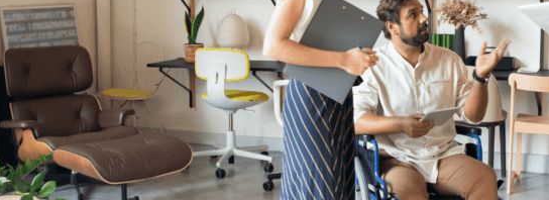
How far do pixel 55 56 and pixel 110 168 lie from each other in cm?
110

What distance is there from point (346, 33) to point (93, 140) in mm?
2368

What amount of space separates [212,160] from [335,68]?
313 cm

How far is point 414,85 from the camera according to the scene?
250 cm

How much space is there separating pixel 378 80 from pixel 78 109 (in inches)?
87.3

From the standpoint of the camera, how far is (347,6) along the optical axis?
1.72 m

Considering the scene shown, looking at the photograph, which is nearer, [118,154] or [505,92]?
[118,154]

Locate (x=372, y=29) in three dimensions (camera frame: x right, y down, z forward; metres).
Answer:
(0.25, -0.18, 1.76)

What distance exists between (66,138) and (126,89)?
137 cm

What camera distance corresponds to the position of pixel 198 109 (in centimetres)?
536

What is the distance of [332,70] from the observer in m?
1.78

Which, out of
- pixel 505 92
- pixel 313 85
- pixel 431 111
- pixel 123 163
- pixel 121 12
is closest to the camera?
pixel 313 85

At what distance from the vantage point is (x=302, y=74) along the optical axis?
180cm

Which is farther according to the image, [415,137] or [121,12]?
[121,12]

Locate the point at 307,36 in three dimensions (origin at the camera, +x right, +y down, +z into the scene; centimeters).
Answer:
(8, -16, 175)

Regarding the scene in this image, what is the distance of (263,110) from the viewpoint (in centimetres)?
518

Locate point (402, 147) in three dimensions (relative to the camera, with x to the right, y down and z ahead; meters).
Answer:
(0.45, 0.17, 2.48)

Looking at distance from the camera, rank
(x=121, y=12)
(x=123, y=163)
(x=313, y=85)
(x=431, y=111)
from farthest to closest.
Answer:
(x=121, y=12) → (x=123, y=163) → (x=431, y=111) → (x=313, y=85)

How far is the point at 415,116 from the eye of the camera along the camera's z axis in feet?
7.80

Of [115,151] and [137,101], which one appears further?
[137,101]

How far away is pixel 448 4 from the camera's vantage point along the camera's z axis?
433 cm

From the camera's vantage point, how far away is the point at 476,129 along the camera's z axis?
271 cm

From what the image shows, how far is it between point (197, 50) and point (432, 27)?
158cm
